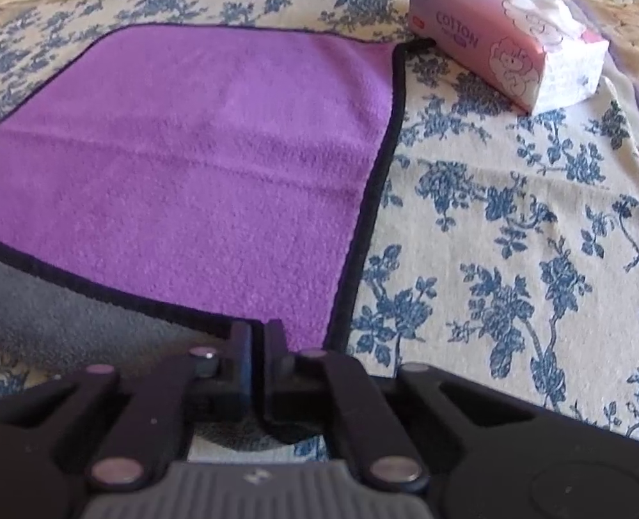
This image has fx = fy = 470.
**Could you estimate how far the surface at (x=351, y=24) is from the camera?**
approx. 15 inches

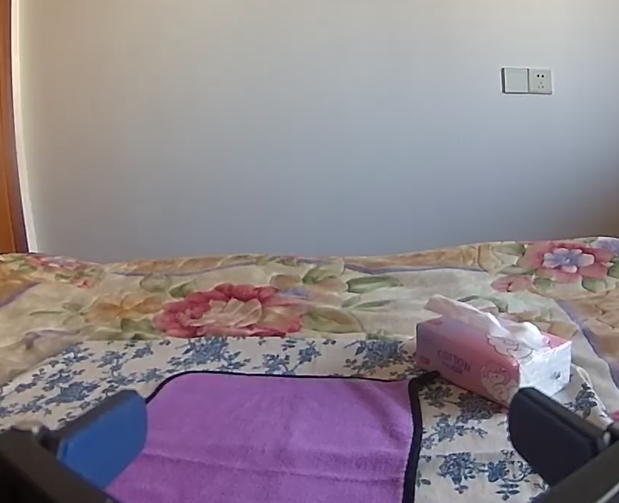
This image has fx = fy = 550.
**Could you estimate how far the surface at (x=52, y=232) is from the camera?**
approx. 81 inches

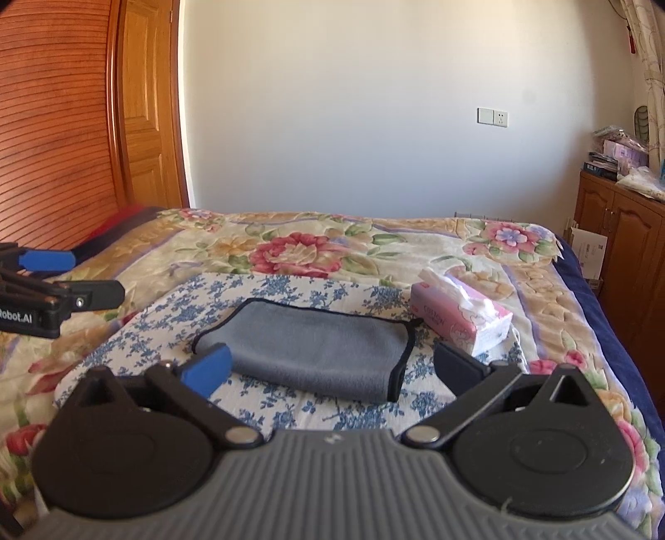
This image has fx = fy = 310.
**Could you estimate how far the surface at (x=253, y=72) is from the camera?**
approx. 59 inches

